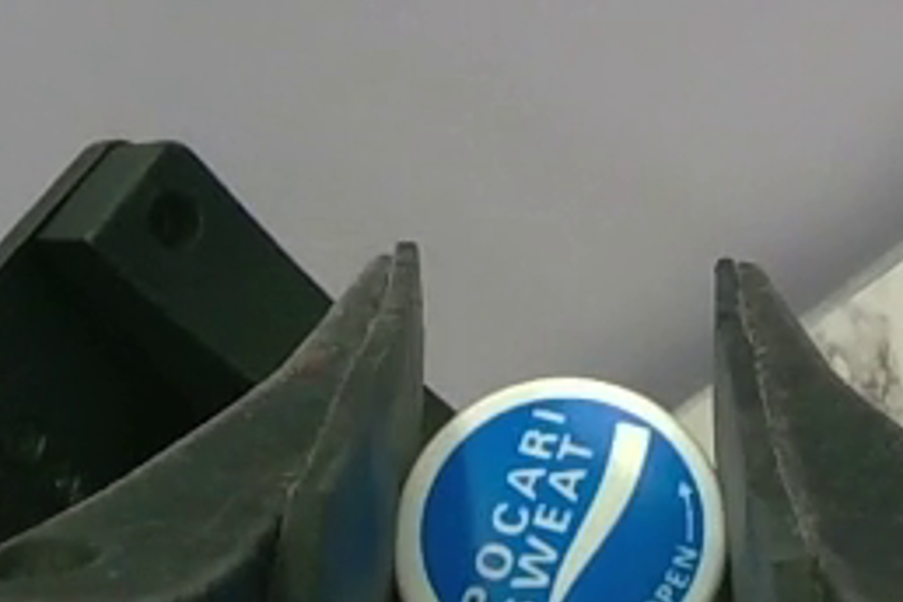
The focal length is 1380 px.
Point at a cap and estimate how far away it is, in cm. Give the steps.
Pixel: (558, 561)
Opposite edges: (400, 584), (722, 584)
Apparent size = 722 - 400 = 322 px
True size ≈ 2.6 cm
Depth = focal length * true size / apparent size = 1380 * 2.6 / 322 = 11.1 cm
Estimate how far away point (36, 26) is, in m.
0.552
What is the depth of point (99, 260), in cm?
17.9
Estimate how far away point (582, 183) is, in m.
0.721
